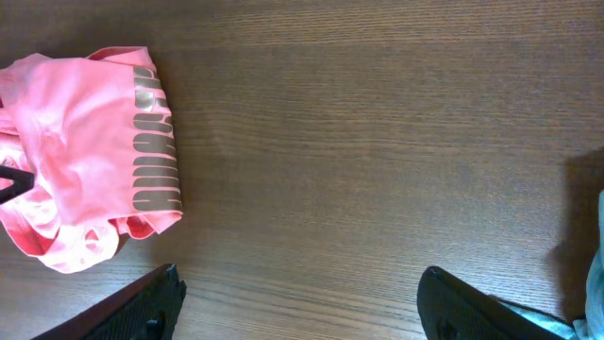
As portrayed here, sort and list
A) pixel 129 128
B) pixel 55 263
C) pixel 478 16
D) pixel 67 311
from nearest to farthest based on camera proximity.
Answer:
pixel 478 16, pixel 129 128, pixel 55 263, pixel 67 311

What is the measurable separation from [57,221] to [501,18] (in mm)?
468

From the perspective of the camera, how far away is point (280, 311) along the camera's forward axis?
0.318m

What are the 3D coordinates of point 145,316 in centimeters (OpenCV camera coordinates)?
(-3.7, 3.6, 7.4)

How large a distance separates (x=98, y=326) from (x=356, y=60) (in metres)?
0.275

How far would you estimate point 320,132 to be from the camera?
11.60 inches

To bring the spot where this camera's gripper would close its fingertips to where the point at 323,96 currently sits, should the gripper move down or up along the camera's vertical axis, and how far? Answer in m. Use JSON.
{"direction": "up", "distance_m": 0.104}

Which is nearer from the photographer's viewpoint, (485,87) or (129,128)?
(485,87)

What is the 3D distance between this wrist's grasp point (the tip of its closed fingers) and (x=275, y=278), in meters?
0.236

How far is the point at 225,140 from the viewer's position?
1.036 ft

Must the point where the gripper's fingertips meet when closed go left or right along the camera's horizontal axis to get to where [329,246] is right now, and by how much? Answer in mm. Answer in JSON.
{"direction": "right", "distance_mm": 30}

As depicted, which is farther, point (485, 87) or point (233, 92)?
point (233, 92)

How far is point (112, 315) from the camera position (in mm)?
62

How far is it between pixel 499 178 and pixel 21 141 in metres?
0.449

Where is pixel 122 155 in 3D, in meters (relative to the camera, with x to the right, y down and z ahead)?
(-0.169, -0.013, 0.291)

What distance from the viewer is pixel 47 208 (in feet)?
1.035

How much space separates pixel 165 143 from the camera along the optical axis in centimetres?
30.8

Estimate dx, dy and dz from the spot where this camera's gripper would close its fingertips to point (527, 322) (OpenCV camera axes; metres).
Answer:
(0.046, -0.004, -0.034)

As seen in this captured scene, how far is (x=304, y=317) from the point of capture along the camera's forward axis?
0.313 metres

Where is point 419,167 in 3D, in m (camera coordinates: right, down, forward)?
(0.110, -0.001, 0.279)

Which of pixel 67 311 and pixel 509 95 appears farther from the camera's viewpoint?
pixel 67 311

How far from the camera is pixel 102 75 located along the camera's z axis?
0.935 ft

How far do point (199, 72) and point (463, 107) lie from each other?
0.840 ft

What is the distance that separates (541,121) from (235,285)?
326 mm

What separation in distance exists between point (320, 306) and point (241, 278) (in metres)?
0.088

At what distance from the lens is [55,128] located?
0.290m

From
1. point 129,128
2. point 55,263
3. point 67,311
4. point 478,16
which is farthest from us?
point 67,311
